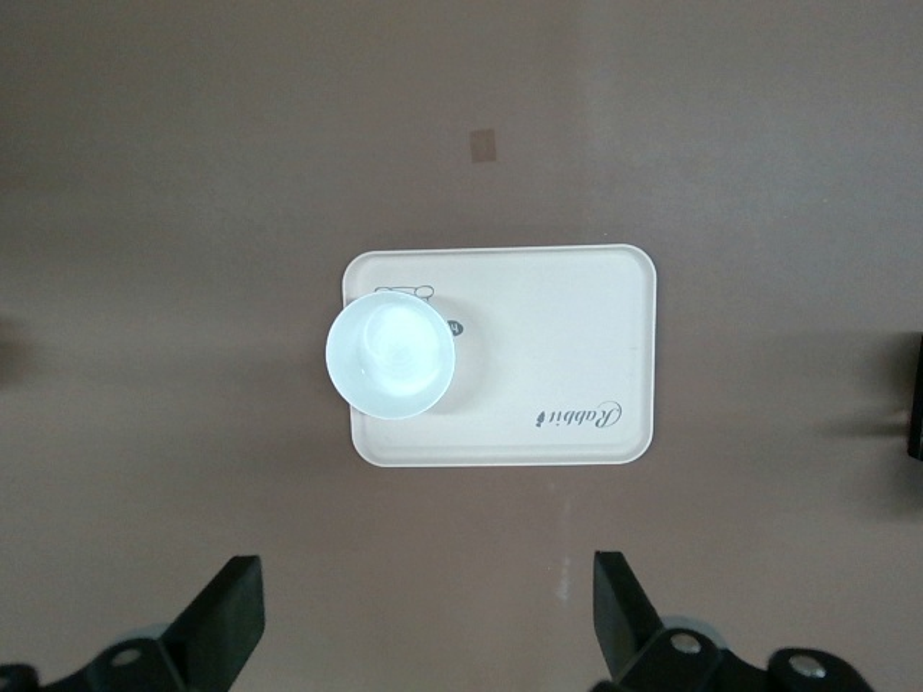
Is the white bowl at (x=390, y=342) right of the gripper or left of it?
Answer: left
How far does the hand have to reach forward to get level with the white bowl in inches?
Answer: 15.3in
